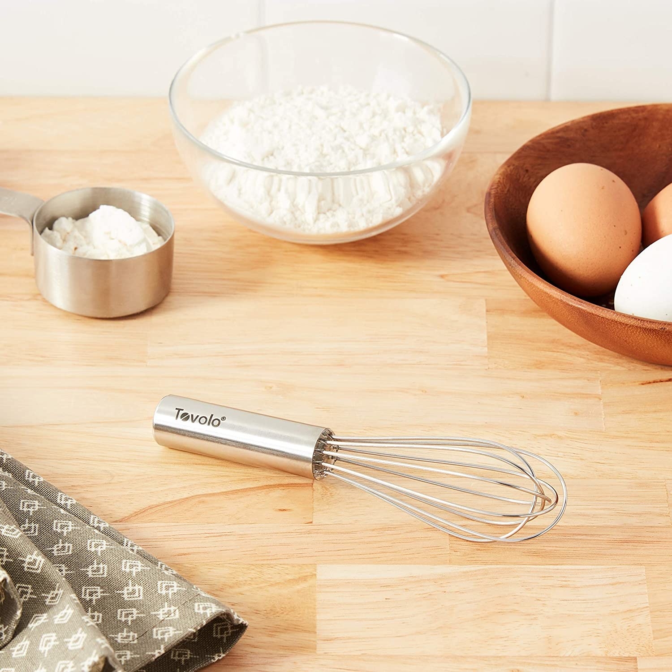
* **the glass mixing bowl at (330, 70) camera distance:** 69.1 cm
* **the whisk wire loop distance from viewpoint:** 52.4 cm
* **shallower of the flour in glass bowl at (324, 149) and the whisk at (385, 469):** The whisk
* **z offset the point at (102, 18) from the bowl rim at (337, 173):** 14.4 cm
